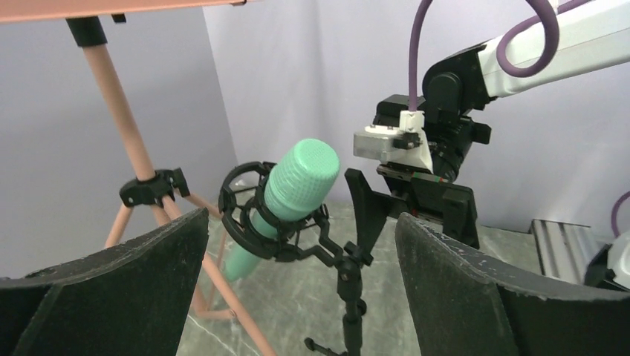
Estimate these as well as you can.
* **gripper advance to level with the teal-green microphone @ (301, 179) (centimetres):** 5.7
